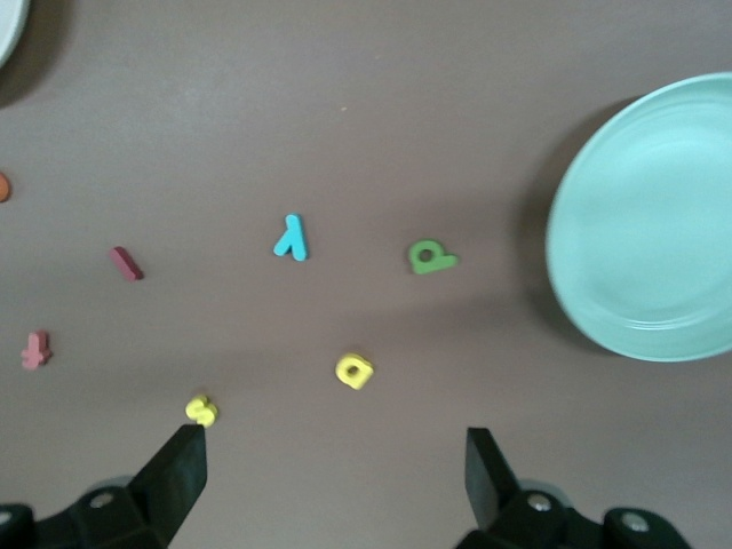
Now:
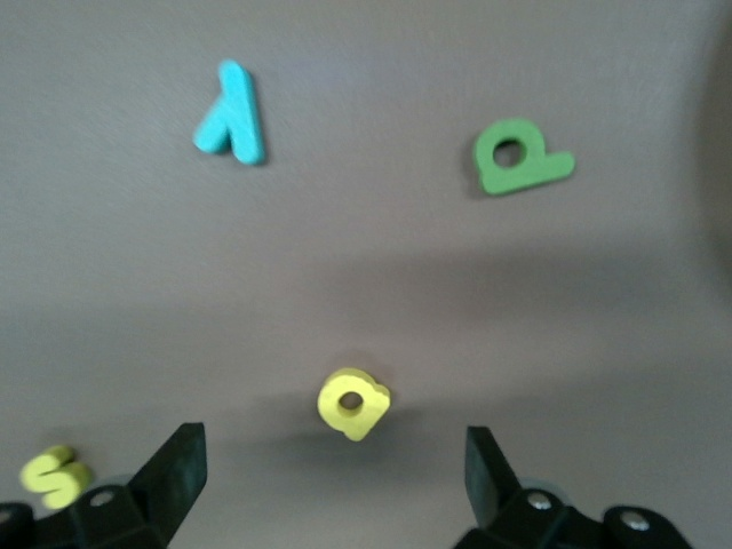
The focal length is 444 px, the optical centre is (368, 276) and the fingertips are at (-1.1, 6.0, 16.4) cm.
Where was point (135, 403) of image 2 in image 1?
[240, 373]
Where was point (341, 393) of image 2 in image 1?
[347, 366]
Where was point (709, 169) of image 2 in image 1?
[524, 261]
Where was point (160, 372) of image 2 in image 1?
[254, 358]
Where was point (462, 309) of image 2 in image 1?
[408, 327]
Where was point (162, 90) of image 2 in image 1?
[256, 225]
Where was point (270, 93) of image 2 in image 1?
[311, 227]
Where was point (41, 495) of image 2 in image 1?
[192, 419]
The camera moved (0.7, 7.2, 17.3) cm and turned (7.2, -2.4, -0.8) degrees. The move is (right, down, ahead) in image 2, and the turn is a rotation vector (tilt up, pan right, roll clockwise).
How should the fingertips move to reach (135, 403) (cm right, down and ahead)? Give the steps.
In image 1: (240, 373)
Lens distortion: small
Corrected for the turn = (240, 373) rotated by (-7.2, 2.4, 0.8) degrees = (254, 430)
Disparity in x = 254 - 135 = 119 px
Pixels from centre = 254 - 368 = -114 px
Depth = (focal length * move right - pixels from centre * move ahead) / disparity = (444 * 0.7 - (-114) * 17.3) / 119 = (310.8 - (-1972.2)) / 119 = 2283 / 119 = 19.2 cm
Right of the camera = (x - centre x) * depth / focal length = (135 - 368) * 19.2 / 444 = -10.1 cm
Down from the camera = (y - centre y) * depth / focal length = (403 - 276) * 19.2 / 444 = 5.5 cm
Offset = (right, down, depth) - fingertips = (-10.1, 5.5, 19.2) - (-1.1, 6.0, 16.4) = (-9.0, -0.5, 2.8) cm
Between the fingers? no
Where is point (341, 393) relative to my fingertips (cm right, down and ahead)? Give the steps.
In image 1: (347, 366)
Lens distortion: small
Corrected for the turn = (347, 366) rotated by (-7.2, 2.4, 0.8) degrees = (364, 426)
Disparity in y = 426 - 393 = 33 px
Pixels from centre = 426 - 276 = 150 px
Depth = (focal length * move down - pixels from centre * move ahead) / disparity = (444 * 7.2 - 150 * 17.3) / 33 = (3196.8 - 2595) / 33 = 601.8 / 33 = 18.2 cm
Right of the camera = (x - centre x) * depth / focal length = (341 - 368) * 18.2 / 444 = -1.1 cm
Down from the camera = (y - centre y) * depth / focal length = (393 - 276) * 18.2 / 444 = 4.8 cm
Offset = (right, down, depth) - fingertips = (-1.1, 4.8, 18.2) - (-1.1, 6.0, 16.4) = (0.0, -1.2, 1.8) cm
Between the fingers? no
